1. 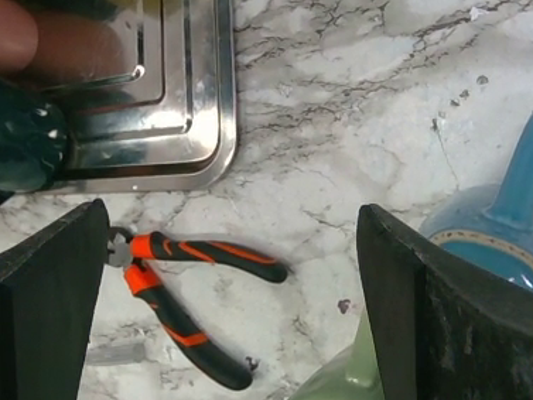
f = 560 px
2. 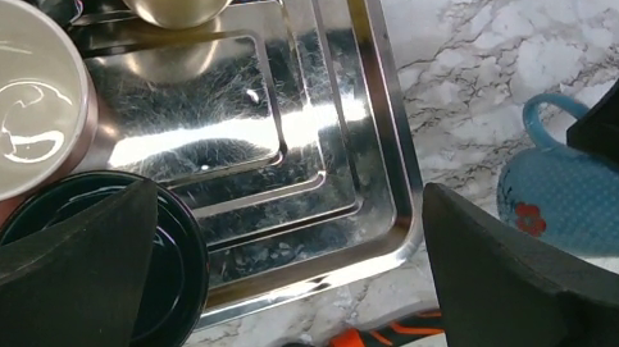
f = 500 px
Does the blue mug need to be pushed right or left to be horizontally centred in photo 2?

left

